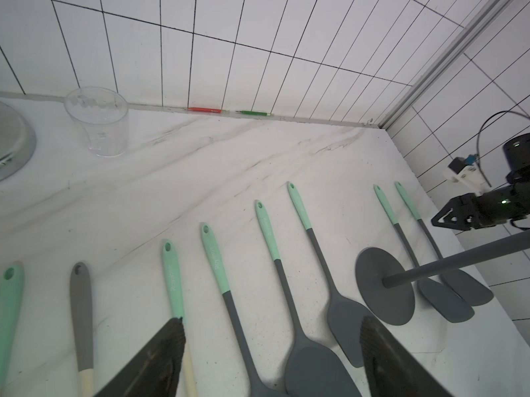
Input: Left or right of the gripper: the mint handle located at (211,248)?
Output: Left.
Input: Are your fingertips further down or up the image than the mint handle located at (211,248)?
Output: The fingertips are further down in the image.
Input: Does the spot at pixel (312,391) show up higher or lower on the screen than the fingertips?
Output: The spot at pixel (312,391) is lower in the camera image.
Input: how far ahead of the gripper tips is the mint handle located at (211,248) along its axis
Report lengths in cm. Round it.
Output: Something like 21 centimeters.
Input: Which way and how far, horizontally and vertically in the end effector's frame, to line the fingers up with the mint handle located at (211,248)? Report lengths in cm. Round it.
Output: Shift 9 centimeters to the left and 13 centimeters down.
